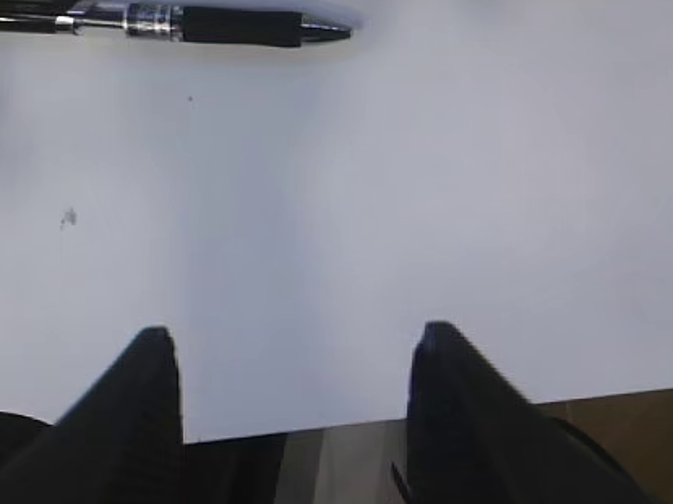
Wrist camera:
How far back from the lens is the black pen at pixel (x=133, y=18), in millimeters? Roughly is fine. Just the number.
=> 247
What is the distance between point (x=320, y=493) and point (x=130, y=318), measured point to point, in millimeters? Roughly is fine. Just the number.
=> 434
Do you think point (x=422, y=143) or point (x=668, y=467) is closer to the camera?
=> point (x=422, y=143)
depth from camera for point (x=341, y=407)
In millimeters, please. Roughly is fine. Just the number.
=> 302
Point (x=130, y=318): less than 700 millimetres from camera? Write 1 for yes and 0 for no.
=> 1
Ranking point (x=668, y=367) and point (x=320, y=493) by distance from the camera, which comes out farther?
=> point (x=320, y=493)
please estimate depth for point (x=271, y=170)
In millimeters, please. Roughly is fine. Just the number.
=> 271
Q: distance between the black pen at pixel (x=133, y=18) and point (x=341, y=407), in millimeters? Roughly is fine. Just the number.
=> 158
